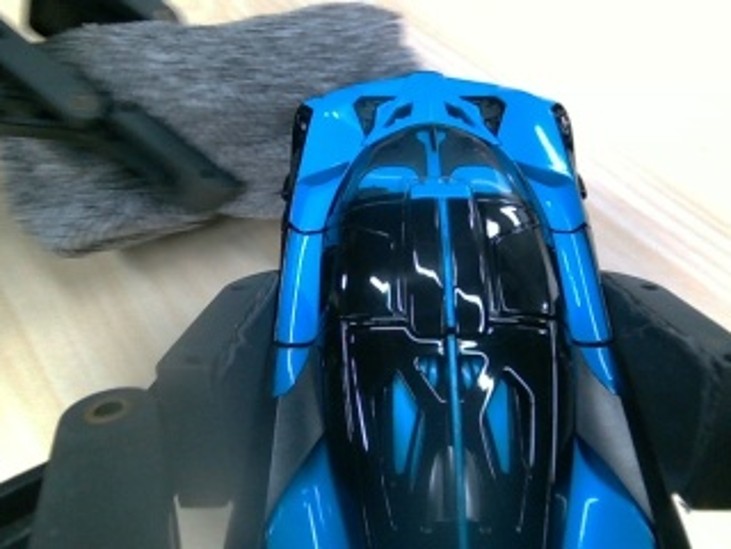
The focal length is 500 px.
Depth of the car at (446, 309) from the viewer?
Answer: roughly 0.072 m
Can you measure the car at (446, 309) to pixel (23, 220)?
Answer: roughly 0.145 m
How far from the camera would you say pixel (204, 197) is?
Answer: roughly 0.151 m
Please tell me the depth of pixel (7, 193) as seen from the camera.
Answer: roughly 0.155 m
